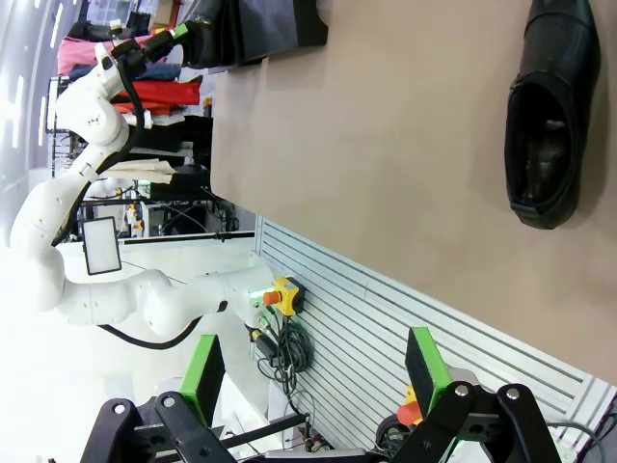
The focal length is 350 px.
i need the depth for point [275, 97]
724 mm
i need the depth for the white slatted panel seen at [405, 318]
651 mm
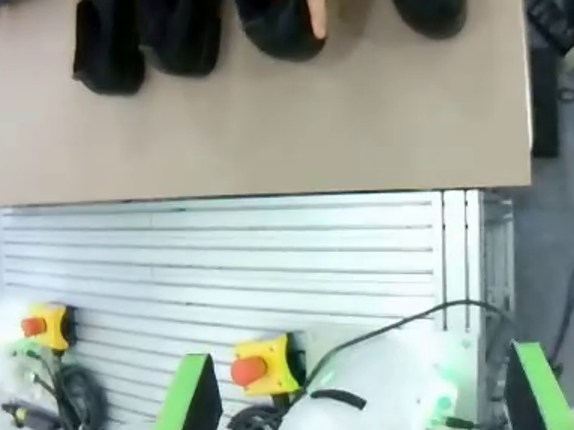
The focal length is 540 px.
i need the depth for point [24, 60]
856 mm
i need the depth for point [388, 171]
568 mm
